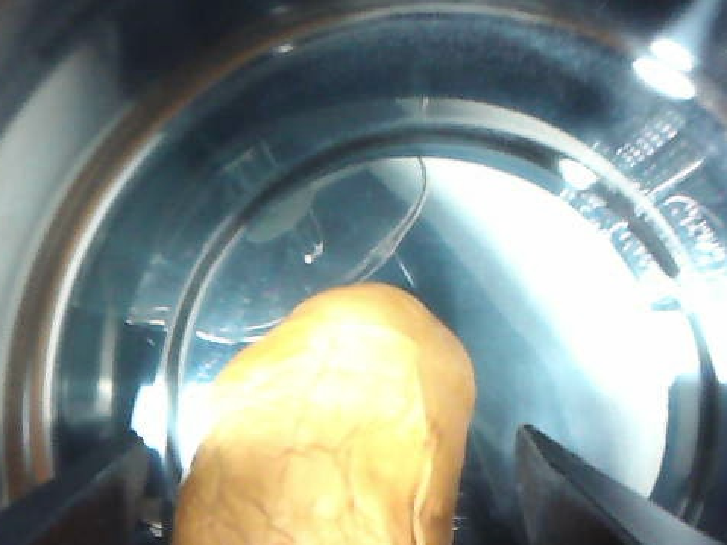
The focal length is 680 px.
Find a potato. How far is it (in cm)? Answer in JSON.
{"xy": [311, 535], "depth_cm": 10.5}
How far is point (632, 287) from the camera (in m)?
0.177
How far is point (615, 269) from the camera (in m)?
0.179
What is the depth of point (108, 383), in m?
0.175
